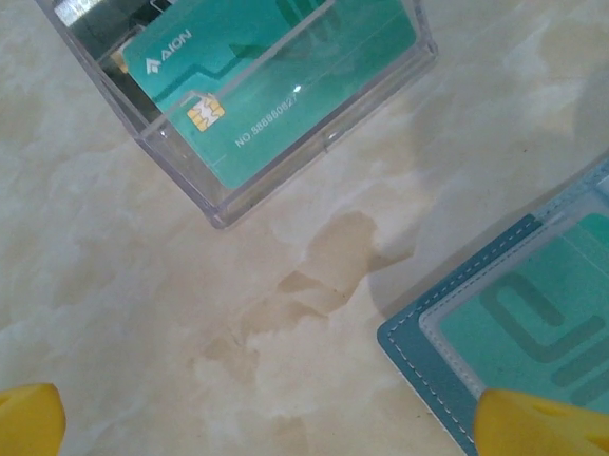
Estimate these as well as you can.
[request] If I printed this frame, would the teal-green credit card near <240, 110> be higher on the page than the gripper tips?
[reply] Yes
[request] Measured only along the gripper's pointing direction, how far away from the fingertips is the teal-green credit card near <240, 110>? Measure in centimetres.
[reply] 7.9 cm
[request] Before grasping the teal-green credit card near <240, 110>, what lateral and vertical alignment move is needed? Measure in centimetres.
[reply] Left: 1.0 cm, then up: 5.5 cm
